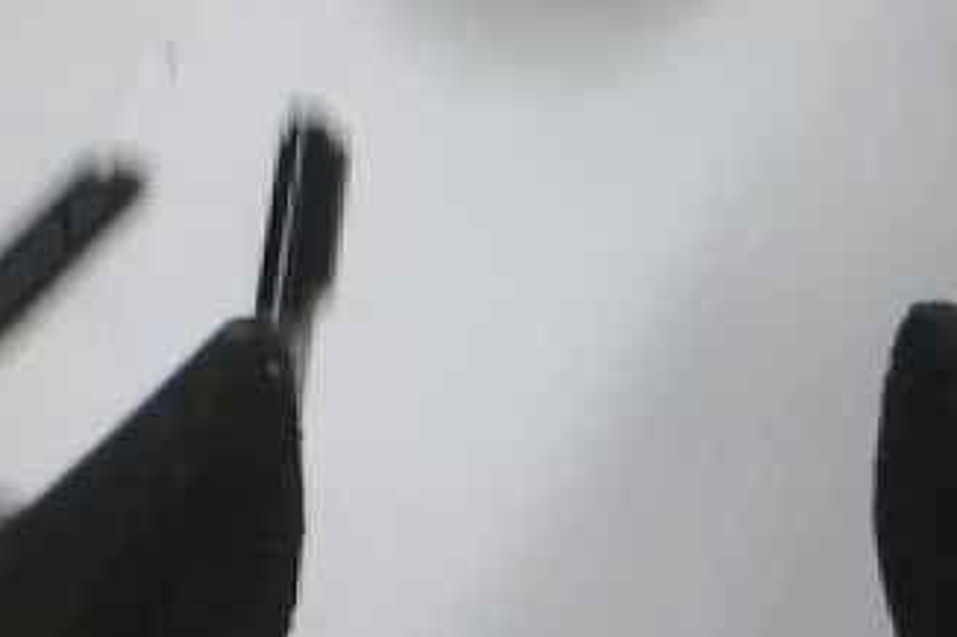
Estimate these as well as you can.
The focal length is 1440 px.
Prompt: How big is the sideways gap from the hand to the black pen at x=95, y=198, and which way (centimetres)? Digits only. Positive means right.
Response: -10.1

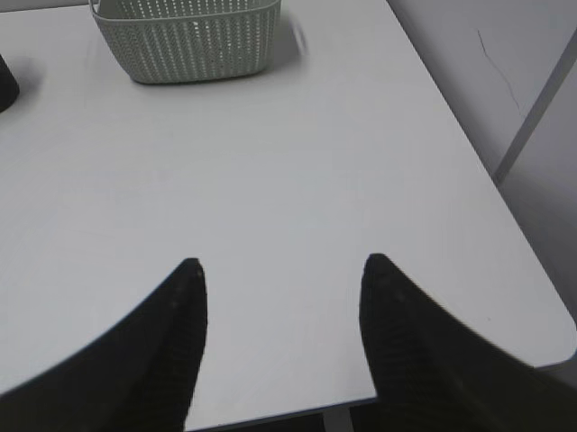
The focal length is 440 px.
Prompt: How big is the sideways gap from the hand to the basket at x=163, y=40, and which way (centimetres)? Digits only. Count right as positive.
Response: -12.3

